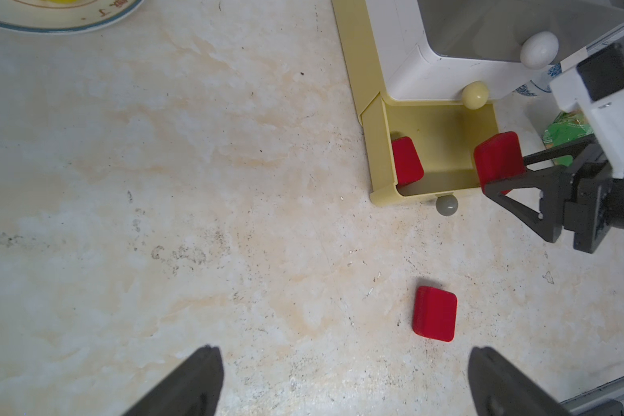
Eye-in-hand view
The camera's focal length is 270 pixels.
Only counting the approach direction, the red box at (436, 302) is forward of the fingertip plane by 7.4 inches.
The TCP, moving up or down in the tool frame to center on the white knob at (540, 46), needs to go 3.7 inches up.
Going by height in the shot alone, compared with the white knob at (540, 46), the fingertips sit lower.
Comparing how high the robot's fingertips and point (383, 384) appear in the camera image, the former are higher.
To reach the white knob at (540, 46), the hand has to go right.
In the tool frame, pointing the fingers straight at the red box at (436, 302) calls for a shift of 5.0 inches right and 6.9 inches down.
